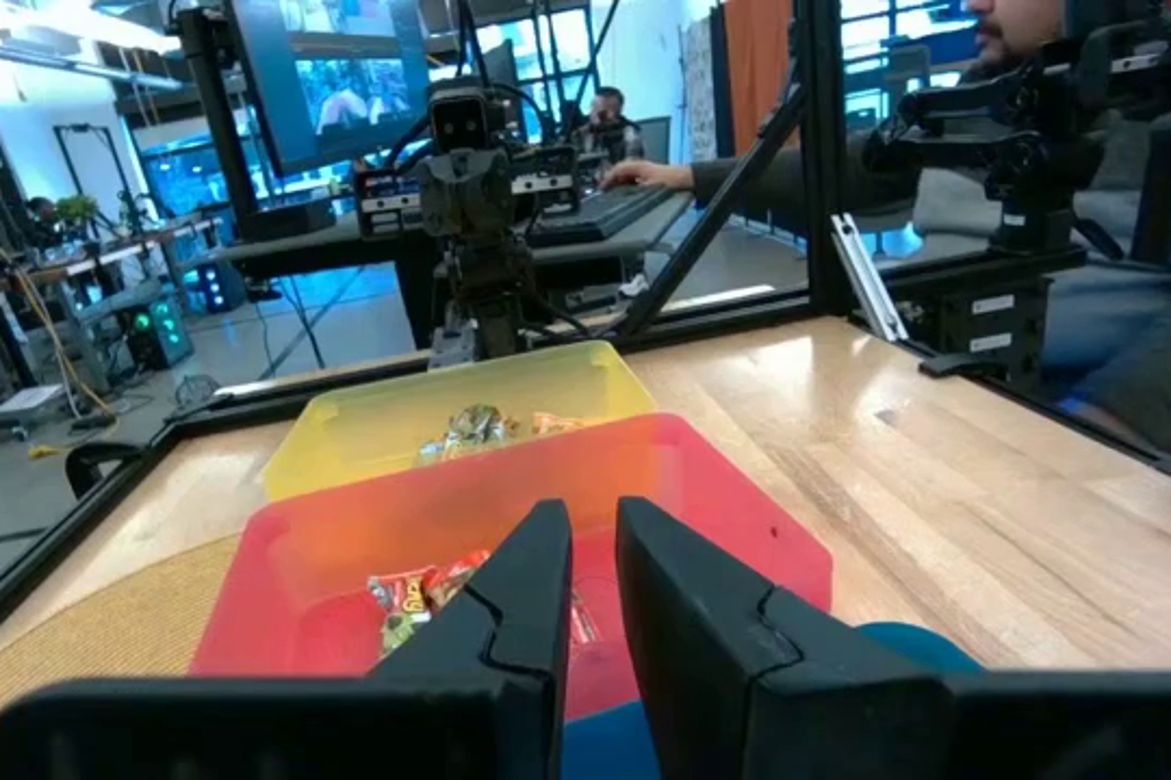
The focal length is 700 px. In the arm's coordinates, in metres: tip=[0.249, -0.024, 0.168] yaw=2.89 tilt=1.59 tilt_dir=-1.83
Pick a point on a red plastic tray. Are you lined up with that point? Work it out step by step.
Red plastic tray: pixel (406, 521)
Going straight down, the gripper lands: below the image
Offset right in the image ≈ -0.105 m
Offset up in the image ≈ 0.282 m
Image right, in the arm's axes = (cos(yaw), sin(yaw)) = (cos(2.89), sin(2.89)) = (-0.969, 0.249)
Image up, in the arm's axes = (-sin(yaw), cos(yaw)) = (-0.249, -0.969)
Move = offset right × image right + offset up × image up = -0.105 × (-0.969, 0.249) + 0.282 × (-0.249, -0.969) = (0.032, -0.299) m
New position = tip + move = (0.249, -0.024) + (0.032, -0.299) = (0.281, -0.323) m
Length of the move = √(0.032² + (-0.299)²) = 0.301 m
Lined up (within 0.02 m)? 0.301 ≥ 0.02, so no
